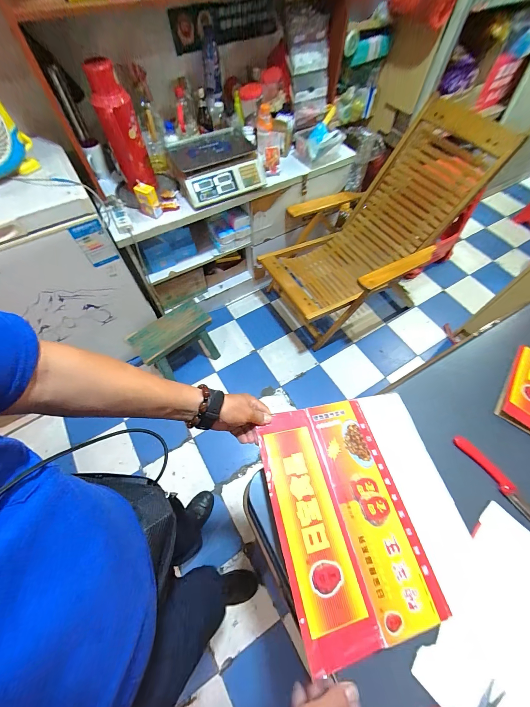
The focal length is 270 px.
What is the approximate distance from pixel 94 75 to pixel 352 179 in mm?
1256

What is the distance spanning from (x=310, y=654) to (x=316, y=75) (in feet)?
5.770

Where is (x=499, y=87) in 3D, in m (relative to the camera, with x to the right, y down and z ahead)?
(1.247, -1.414, 1.455)

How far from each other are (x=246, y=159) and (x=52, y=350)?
1.063 m

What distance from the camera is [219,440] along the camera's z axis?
126.0cm

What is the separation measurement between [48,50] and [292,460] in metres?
1.492

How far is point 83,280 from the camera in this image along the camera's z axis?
4.588 ft

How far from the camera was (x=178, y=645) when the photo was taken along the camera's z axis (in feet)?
1.362

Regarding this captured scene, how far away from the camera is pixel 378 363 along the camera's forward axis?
1.485 metres

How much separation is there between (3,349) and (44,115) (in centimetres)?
110.3

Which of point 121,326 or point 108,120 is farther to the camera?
point 121,326

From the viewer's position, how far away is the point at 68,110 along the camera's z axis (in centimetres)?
92.3

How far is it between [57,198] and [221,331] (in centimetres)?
86.9

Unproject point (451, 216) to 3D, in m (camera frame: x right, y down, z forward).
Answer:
(0.795, -0.583, 1.166)

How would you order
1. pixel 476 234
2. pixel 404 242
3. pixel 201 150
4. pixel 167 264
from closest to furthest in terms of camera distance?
1. pixel 201 150
2. pixel 167 264
3. pixel 404 242
4. pixel 476 234

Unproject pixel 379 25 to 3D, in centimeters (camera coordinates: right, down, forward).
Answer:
(47.1, -135.2, 112.6)

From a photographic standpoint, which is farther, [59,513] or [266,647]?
[266,647]

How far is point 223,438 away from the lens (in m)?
1.263

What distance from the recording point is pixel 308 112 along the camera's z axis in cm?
117.2

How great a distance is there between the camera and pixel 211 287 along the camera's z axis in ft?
4.951

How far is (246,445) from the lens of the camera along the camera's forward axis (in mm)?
1252

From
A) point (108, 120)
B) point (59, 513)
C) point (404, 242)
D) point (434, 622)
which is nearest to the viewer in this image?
point (59, 513)

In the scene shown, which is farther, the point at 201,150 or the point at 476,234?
the point at 476,234
